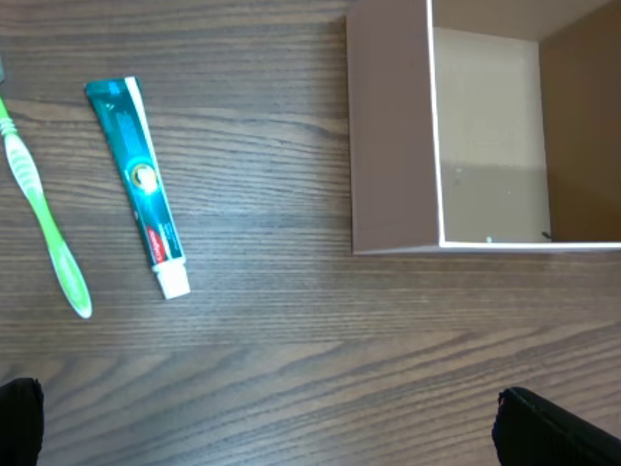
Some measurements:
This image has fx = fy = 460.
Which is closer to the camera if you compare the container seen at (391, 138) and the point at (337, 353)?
container seen at (391, 138)
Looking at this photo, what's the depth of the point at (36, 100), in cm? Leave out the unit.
27.4
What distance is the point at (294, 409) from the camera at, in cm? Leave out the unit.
31.5
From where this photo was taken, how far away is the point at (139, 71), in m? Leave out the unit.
0.298
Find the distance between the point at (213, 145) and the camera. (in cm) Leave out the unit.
31.1
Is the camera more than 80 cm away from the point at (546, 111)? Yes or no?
no
